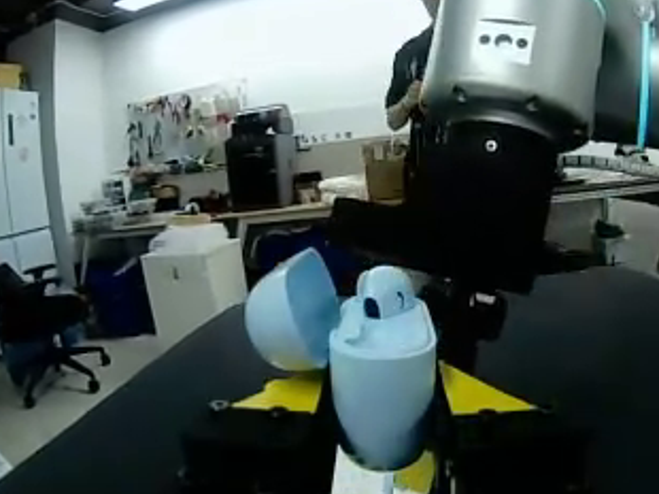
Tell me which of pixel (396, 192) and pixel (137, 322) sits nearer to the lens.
pixel (396, 192)
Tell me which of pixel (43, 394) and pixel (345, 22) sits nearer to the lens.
pixel (43, 394)
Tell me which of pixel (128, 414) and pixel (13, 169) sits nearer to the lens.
pixel (128, 414)
